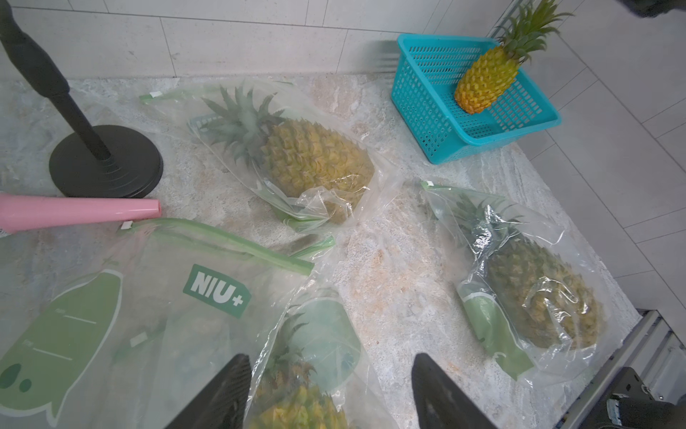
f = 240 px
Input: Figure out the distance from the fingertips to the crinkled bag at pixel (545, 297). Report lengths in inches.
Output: about 13.8 inches
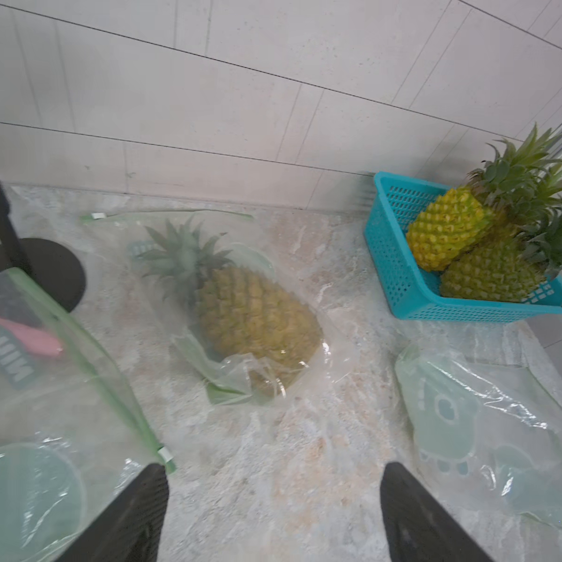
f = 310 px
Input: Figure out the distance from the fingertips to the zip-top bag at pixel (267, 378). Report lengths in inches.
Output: about 7.9 inches
